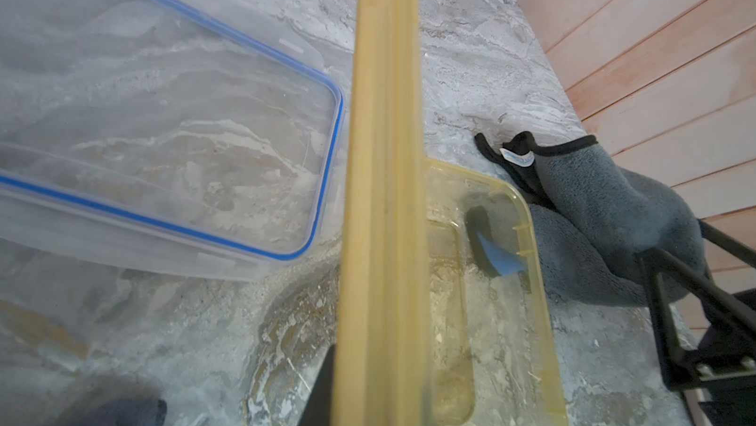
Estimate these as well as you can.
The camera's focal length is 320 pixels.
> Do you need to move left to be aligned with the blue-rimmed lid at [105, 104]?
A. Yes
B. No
A
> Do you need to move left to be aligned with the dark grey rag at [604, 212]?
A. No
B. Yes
A
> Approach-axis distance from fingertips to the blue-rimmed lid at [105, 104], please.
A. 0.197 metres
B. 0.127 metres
B
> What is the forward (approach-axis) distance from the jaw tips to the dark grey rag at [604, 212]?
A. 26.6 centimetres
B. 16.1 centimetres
B
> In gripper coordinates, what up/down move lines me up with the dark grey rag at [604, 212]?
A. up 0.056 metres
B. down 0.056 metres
B
